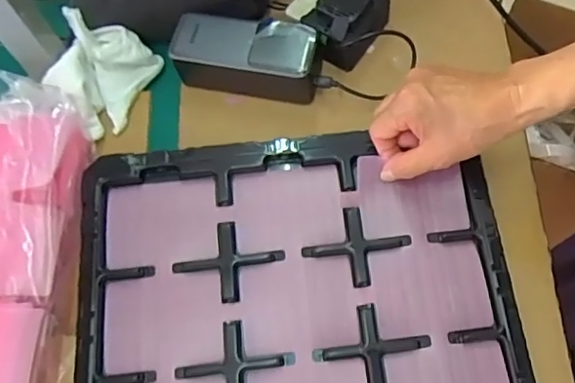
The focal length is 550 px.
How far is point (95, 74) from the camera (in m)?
0.47
